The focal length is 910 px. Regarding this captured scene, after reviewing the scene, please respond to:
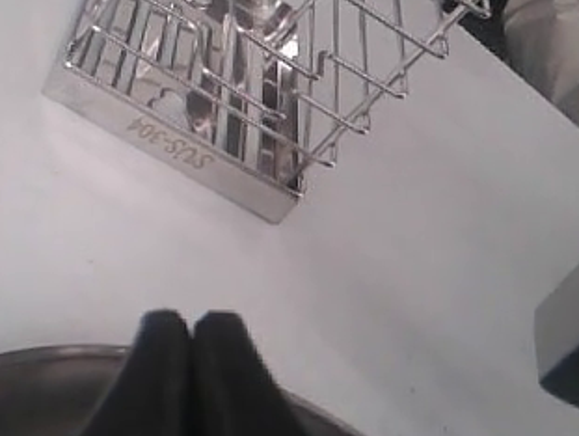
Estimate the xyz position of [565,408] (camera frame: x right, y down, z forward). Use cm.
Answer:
(10.3, 7.1, 37.3)

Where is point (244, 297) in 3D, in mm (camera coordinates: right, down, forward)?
(-14, 25, 294)

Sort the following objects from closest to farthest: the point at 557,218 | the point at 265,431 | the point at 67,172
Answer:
the point at 265,431 < the point at 67,172 < the point at 557,218

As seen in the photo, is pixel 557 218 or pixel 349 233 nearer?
pixel 349 233

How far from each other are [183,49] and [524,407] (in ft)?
0.613

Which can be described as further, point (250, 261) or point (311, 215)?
point (311, 215)

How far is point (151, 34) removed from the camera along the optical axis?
1.178ft

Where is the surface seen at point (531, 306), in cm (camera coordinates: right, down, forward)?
(10.2, 3.7, 41.6)

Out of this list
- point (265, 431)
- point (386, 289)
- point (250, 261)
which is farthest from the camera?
point (386, 289)

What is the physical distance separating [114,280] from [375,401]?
95 mm

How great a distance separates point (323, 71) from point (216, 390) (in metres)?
0.340

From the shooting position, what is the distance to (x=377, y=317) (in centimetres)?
33.4

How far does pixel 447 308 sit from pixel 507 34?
807 millimetres

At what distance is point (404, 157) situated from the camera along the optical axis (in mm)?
441

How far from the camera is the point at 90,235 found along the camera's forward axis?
26.7 centimetres

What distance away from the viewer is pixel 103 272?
26.0cm

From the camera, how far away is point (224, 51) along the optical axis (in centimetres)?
39.2

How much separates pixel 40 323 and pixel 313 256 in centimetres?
12.6

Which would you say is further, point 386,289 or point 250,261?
point 386,289

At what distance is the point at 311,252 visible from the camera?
0.337 m

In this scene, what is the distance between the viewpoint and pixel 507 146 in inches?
20.98

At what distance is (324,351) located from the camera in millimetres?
302

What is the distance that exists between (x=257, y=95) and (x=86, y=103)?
0.099 meters
